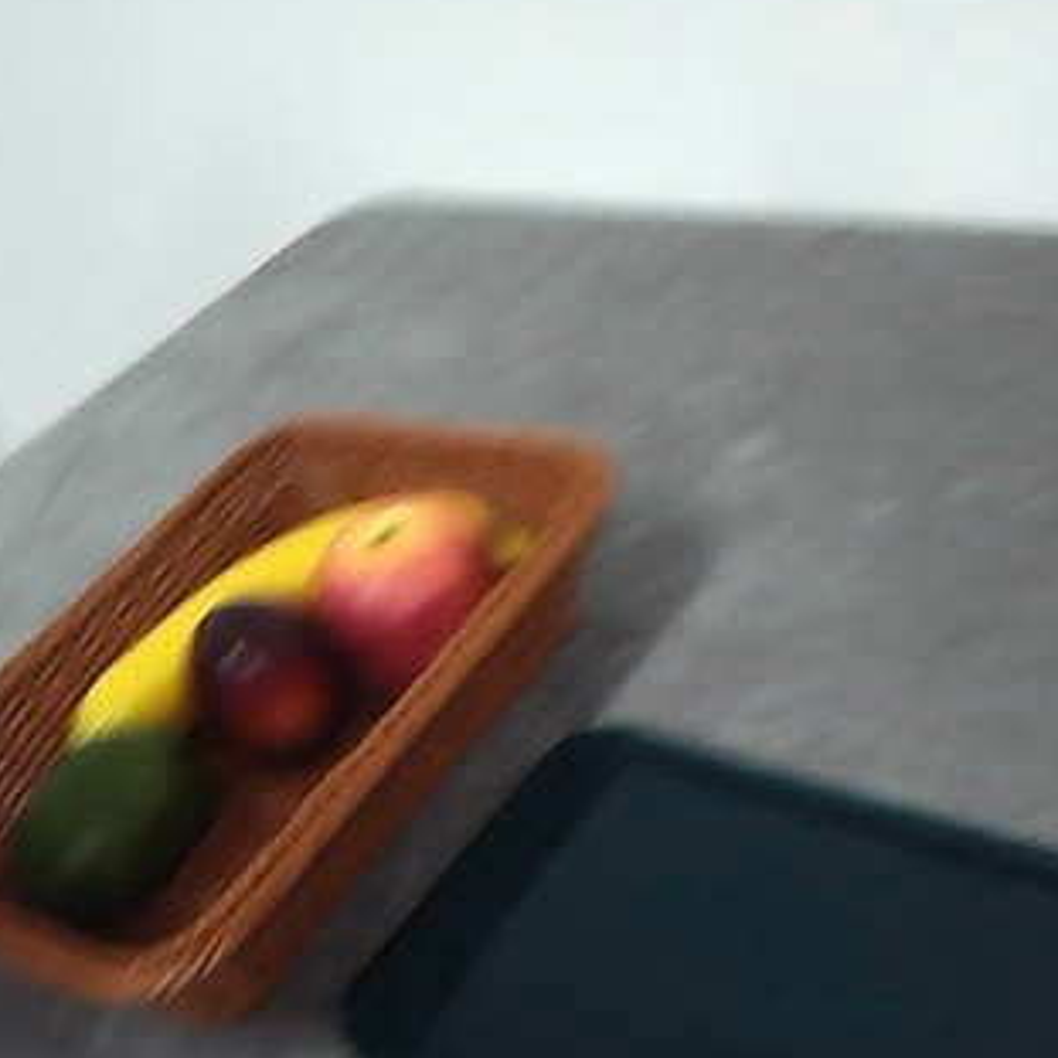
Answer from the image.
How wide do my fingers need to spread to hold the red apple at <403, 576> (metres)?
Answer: ~0.069 m.
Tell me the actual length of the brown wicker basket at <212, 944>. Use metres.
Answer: ~0.282 m.
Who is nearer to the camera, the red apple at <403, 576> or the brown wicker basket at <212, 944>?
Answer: The brown wicker basket.
